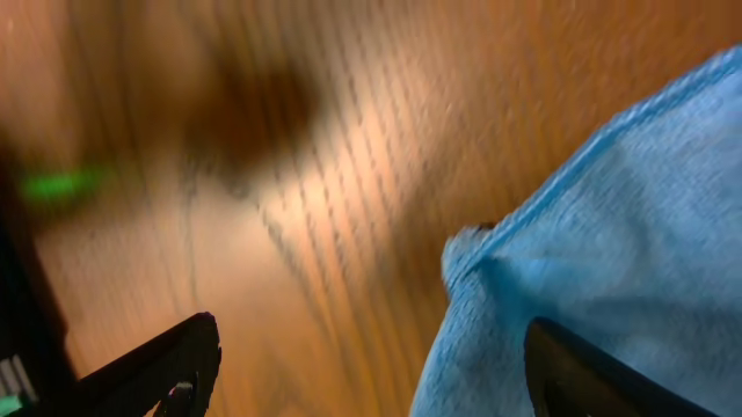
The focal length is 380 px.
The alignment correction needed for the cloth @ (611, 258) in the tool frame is 6.9 cm to the right and 1.4 cm up.
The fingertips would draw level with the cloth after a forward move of 1.9 cm.
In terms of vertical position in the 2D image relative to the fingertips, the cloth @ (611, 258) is further up.
